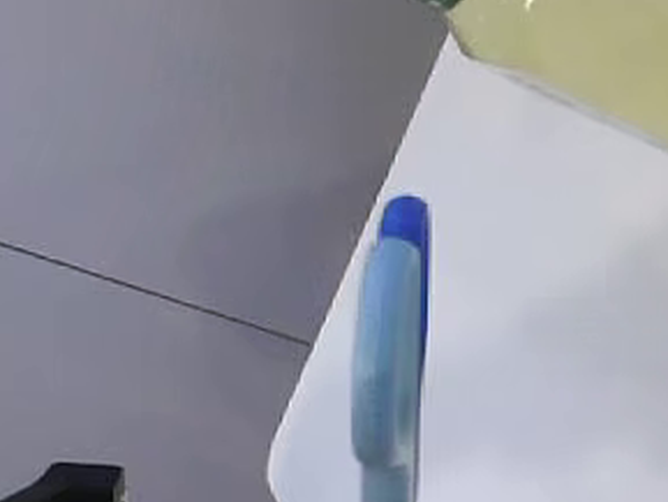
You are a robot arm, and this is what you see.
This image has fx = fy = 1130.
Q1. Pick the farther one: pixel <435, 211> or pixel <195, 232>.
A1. Pixel <195, 232>

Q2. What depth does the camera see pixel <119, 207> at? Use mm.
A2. 1140 millimetres

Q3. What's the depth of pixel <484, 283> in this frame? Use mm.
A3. 612 millimetres

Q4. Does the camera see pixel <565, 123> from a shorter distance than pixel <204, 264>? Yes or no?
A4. Yes

